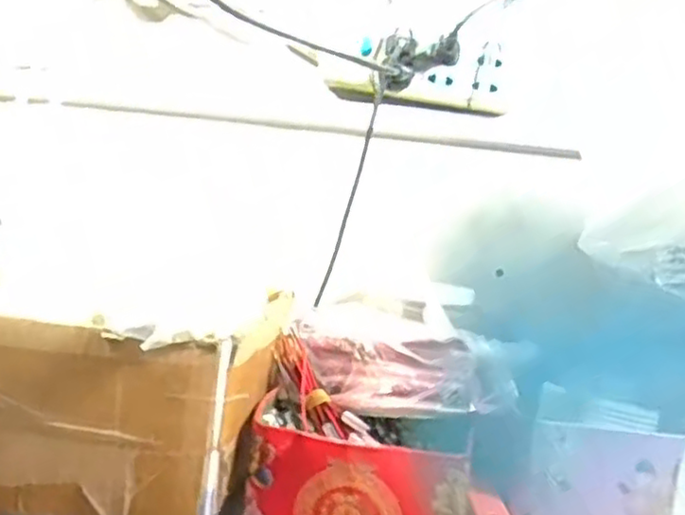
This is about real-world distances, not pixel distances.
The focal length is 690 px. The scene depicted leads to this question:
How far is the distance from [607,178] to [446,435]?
0.294 metres

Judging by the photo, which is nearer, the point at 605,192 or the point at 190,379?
the point at 190,379

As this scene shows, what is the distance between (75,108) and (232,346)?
16.00 inches

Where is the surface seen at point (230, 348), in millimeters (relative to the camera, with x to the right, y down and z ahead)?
(-61, 49, 373)

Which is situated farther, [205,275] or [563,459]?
[205,275]

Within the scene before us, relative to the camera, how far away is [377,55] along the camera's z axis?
646mm

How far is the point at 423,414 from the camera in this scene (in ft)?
1.466

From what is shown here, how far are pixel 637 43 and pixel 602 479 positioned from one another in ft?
1.166

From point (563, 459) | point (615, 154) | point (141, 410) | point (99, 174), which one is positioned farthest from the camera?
point (99, 174)

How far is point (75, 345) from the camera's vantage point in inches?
14.28

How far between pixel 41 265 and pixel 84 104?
169 millimetres

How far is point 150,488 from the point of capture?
37.1 centimetres

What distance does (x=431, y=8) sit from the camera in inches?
26.38

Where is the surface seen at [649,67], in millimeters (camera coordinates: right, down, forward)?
(251, -155, 563)

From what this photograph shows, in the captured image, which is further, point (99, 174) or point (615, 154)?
point (99, 174)

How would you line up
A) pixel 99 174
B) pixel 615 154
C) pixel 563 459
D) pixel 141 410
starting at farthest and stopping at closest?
pixel 99 174 → pixel 615 154 → pixel 563 459 → pixel 141 410

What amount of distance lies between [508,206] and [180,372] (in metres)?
0.427

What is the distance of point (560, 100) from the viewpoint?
2.054 ft

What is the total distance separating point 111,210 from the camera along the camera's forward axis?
0.645 metres

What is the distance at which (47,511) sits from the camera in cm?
37.2

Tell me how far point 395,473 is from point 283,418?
0.399 ft

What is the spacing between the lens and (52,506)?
372 mm

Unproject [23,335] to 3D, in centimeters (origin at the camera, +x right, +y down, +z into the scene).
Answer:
(-16.8, 4.1, 36.3)
